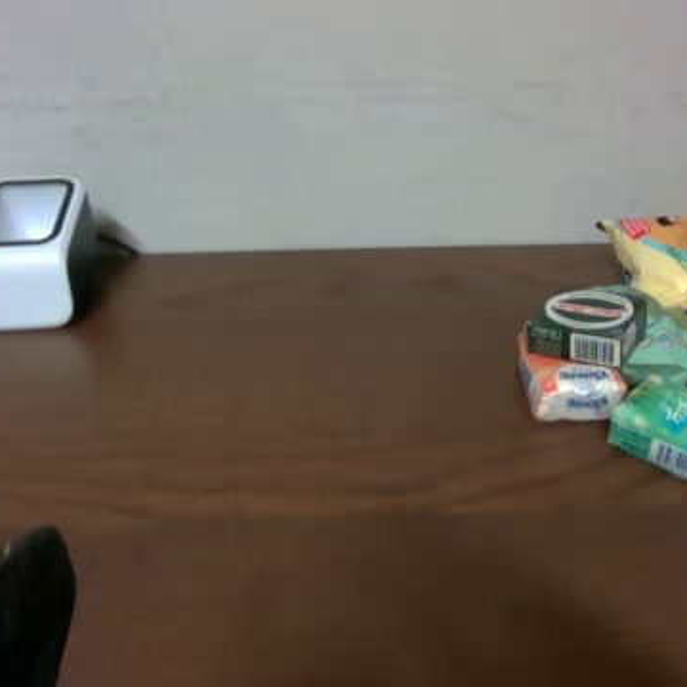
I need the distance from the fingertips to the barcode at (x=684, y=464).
~11.5in
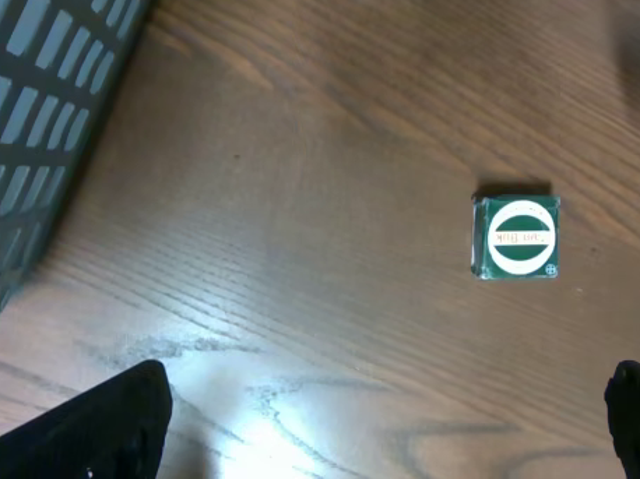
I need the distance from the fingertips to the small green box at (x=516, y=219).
~10.6in
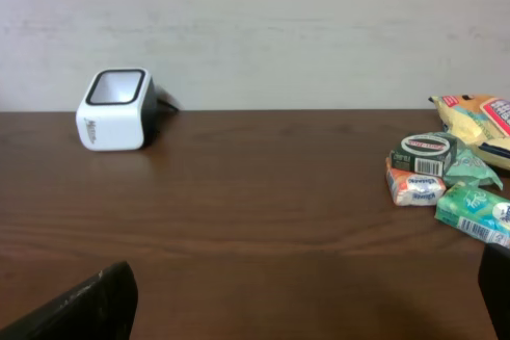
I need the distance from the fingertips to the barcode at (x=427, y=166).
~12.8in
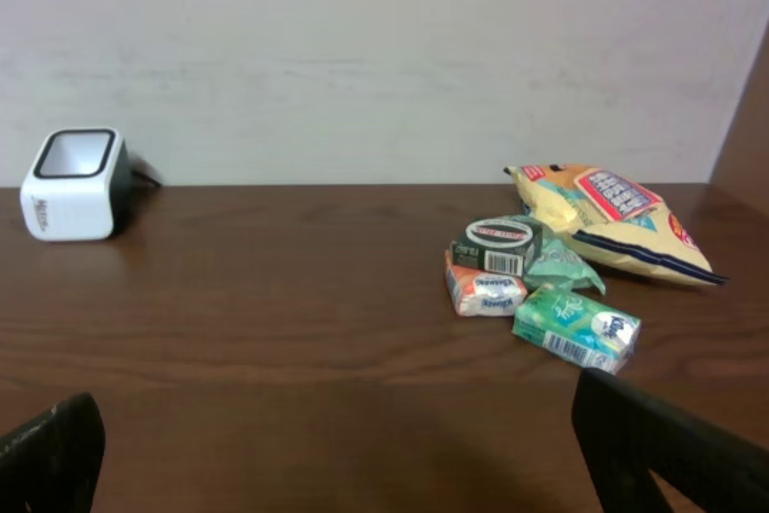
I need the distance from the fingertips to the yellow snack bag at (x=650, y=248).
~15.8in
